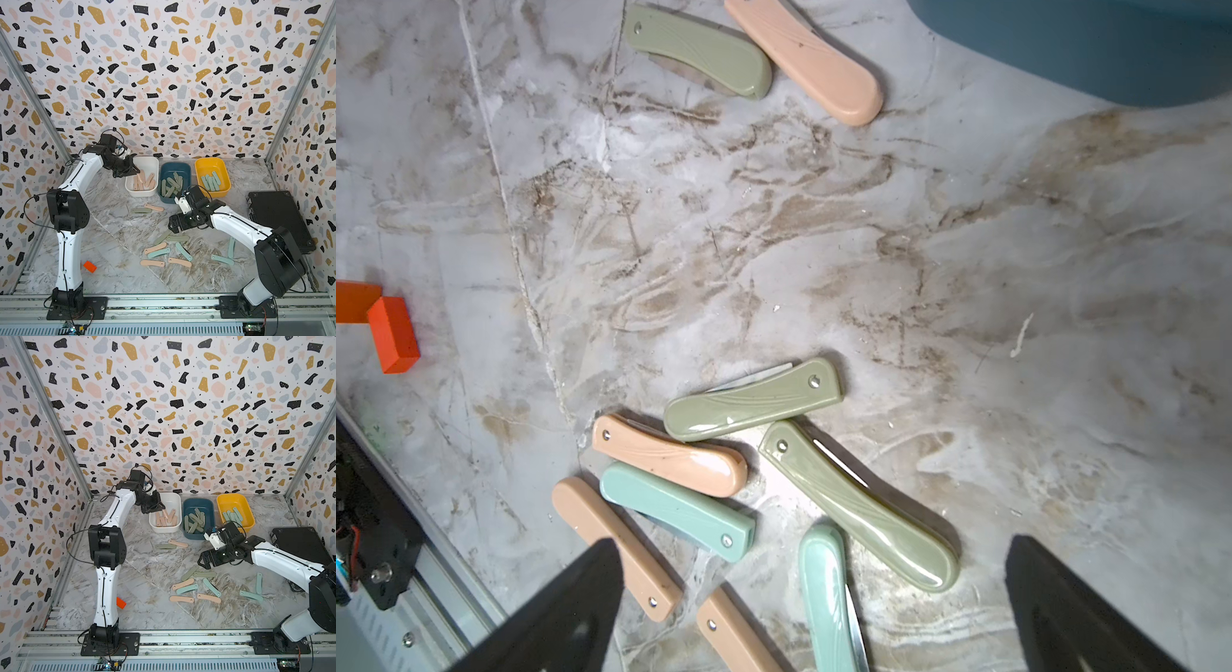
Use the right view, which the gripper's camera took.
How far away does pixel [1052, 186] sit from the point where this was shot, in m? 0.147
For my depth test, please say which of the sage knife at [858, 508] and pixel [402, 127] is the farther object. pixel [402, 127]
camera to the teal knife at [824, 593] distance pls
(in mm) 178
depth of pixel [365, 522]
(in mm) 336
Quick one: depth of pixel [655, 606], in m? 0.218
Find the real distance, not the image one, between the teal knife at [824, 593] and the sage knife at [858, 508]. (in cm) 4.2
